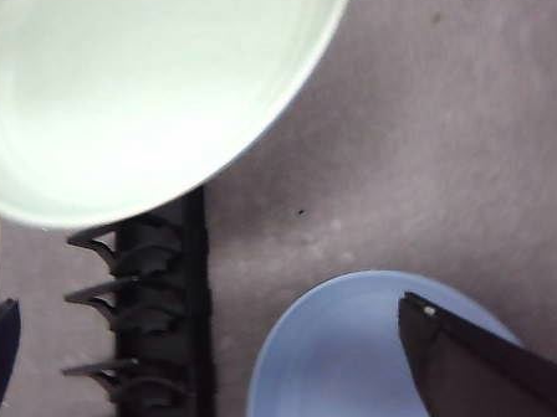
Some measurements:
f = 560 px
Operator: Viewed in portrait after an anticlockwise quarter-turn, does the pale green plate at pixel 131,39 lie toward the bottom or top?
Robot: Bottom.
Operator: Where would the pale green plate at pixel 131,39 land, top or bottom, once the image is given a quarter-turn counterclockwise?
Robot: Bottom.
